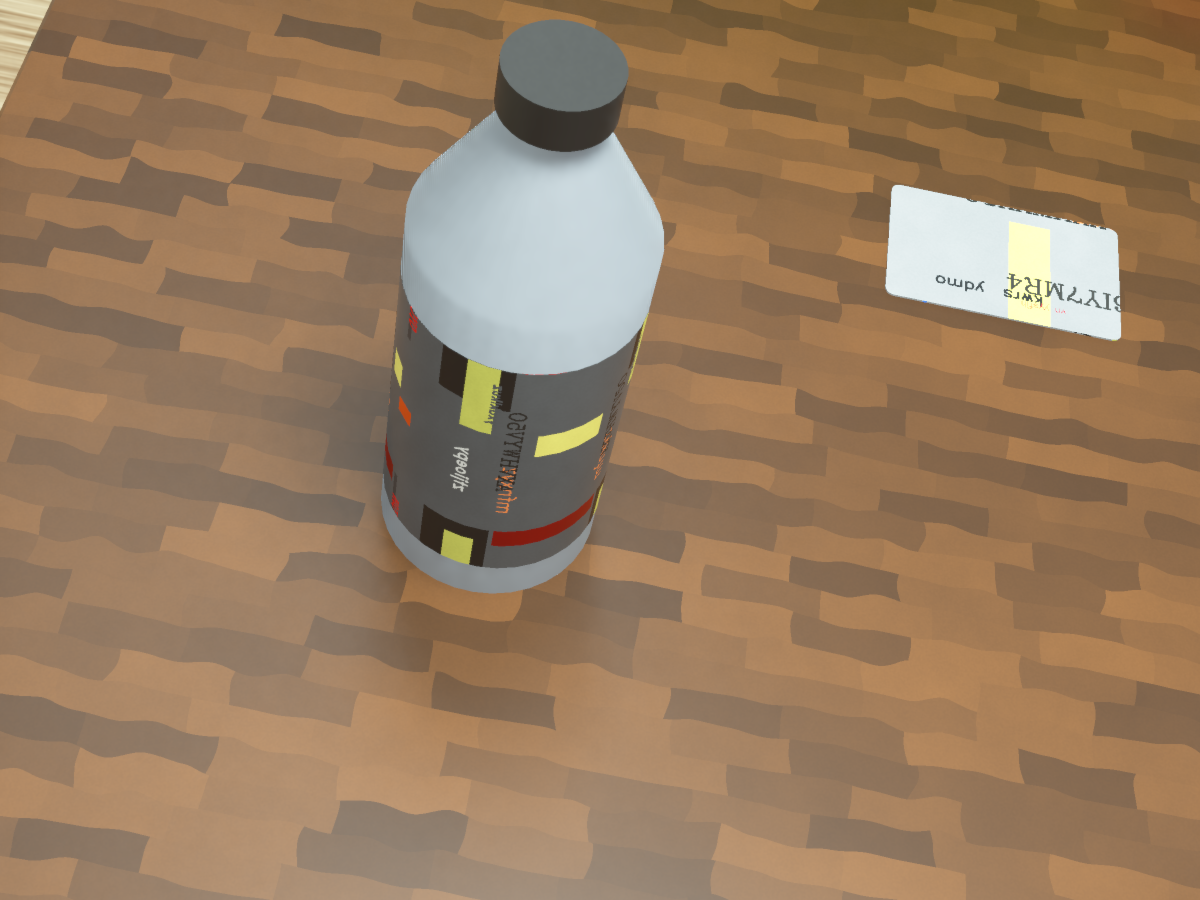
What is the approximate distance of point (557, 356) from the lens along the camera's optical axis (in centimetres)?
45.5

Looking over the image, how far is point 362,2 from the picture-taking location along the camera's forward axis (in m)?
0.688

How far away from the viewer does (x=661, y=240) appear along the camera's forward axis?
465 mm

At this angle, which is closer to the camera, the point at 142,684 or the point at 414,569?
the point at 142,684

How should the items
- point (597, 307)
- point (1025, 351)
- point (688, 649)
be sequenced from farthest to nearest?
point (1025, 351)
point (688, 649)
point (597, 307)

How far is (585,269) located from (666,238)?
20.5 centimetres

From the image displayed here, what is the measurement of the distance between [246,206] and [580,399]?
0.200m

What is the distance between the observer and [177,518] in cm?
54.8

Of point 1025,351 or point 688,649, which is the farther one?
point 1025,351

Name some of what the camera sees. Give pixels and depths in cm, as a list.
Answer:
- card (1003, 263): 65.8 cm

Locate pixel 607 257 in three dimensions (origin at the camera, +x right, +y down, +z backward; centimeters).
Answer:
(0.2, -4.7, -44.3)

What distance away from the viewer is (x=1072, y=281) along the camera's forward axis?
0.657 metres

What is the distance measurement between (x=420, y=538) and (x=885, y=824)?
0.521 feet

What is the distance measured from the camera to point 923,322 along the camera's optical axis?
0.637 m

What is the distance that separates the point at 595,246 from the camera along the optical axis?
44.0 centimetres

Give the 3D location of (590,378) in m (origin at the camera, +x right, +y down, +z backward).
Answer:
(-0.002, -0.018, -0.469)

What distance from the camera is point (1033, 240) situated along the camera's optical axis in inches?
26.24

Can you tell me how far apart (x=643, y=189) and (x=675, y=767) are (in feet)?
0.562
